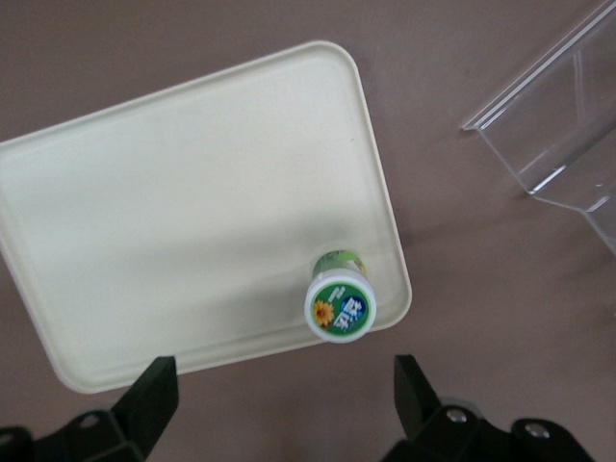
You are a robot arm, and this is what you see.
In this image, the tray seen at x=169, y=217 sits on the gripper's left.
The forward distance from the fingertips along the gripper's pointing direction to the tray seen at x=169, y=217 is 212 mm.
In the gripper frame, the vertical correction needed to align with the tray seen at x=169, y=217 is 41 mm up.
